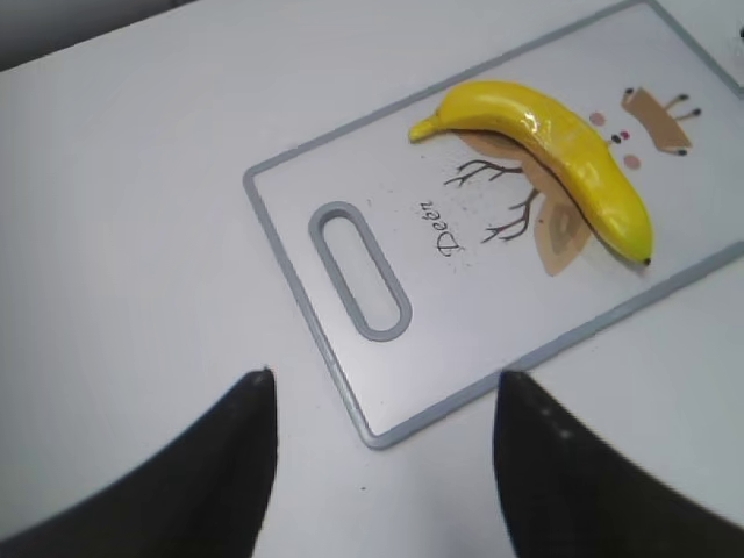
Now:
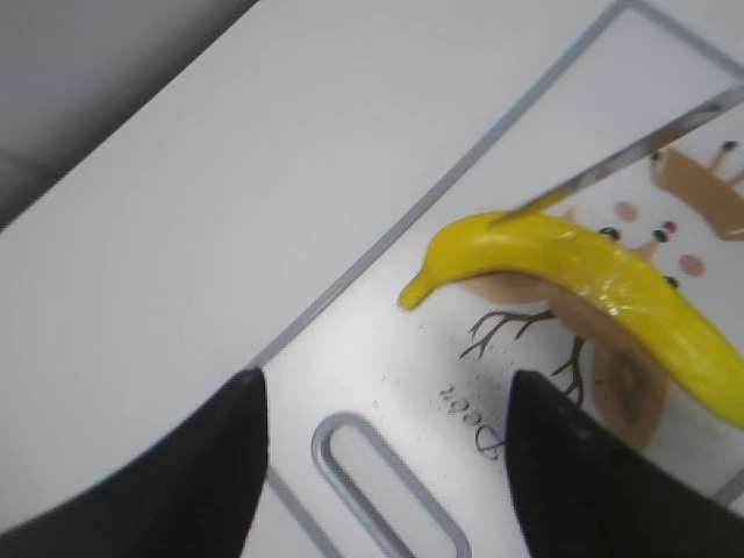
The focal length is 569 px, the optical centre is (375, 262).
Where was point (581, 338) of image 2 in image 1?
[537, 190]
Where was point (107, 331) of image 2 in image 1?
[178, 108]
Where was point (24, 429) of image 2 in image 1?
[86, 158]
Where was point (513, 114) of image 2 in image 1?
[531, 39]
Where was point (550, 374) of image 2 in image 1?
[507, 208]
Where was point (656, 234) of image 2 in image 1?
[613, 137]
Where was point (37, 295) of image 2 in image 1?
[133, 72]
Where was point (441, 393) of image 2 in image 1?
[421, 204]
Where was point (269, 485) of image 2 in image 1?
[268, 237]
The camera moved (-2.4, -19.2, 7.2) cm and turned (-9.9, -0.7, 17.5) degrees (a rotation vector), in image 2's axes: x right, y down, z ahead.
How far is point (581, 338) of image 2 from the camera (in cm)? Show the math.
In image 1: (537, 190)
Lens distortion: small
With the camera's turn undone = (537, 190) rotated by (9.9, 0.7, -17.5) degrees = (506, 38)
Disparity in y = 38 - 338 = -300 px
Pixels from centre = 38 - 262 = -224 px
Depth = (focal length · move down - pixels from centre · move ahead) / disparity = (569 · (-19.2) - (-224) · 7.2) / (-300) = (-10924.8 - (-1612.8)) / (-300) = -9312 / (-300) = 31.0 cm
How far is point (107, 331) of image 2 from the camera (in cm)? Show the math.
In image 1: (178, 108)
Lens distortion: small
With the camera's turn undone = (178, 108) rotated by (9.9, 0.7, -17.5) degrees = (121, 70)
Disparity in y = 70 - 331 = -261 px
Pixels from centre = 70 - 262 = -192 px
Depth = (focal length · move down - pixels from centre · move ahead) / disparity = (569 · (-19.2) - (-192) · 7.2) / (-261) = (-10924.8 - (-1382.4)) / (-261) = -9542.4 / (-261) = 36.6 cm
